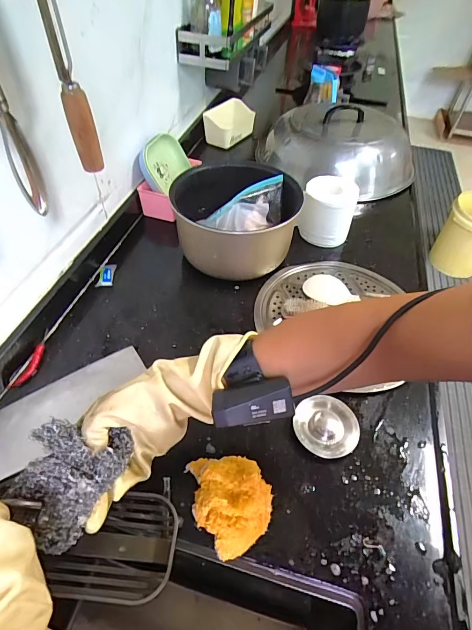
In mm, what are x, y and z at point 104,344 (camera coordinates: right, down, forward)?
(-207, 47, 571)

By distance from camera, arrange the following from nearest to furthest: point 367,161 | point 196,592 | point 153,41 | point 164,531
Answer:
point 164,531 → point 196,592 → point 153,41 → point 367,161

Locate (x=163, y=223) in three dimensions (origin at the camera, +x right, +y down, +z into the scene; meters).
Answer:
(-0.158, -0.199, 0.792)

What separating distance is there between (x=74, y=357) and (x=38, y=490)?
0.828ft

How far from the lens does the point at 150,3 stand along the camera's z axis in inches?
27.31

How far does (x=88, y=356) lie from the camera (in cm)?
55.0

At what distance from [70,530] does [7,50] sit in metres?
0.52

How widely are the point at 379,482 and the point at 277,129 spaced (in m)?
0.87

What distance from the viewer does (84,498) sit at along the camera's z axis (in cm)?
31.8

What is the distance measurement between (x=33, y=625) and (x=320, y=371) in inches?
10.52

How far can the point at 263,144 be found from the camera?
108.6cm

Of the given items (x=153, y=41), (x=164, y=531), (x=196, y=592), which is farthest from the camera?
(x=153, y=41)

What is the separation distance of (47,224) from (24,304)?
12.2 centimetres

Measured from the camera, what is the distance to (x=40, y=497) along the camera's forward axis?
1.072 ft

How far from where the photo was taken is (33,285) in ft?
1.78

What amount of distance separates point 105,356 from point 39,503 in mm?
250

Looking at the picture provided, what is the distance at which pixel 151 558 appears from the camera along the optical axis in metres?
0.36

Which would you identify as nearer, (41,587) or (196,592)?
(41,587)

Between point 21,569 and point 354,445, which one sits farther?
point 354,445

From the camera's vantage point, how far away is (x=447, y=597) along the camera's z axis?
37.3 cm

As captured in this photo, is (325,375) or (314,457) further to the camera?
(314,457)

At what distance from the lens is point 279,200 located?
699mm

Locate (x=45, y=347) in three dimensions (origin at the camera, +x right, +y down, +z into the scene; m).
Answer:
(-0.293, 0.050, 0.559)
